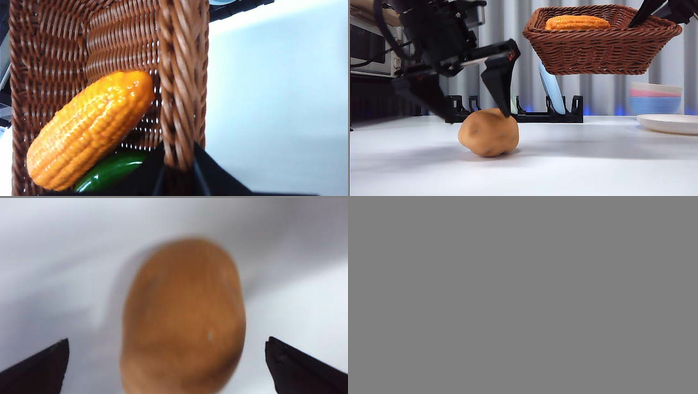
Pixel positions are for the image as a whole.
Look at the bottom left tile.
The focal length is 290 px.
Prompt: Find the depth of the potato at (183, 324). In meters, please. Roughly is fine. Tell me briefly.
Response: Maybe 0.14 m.

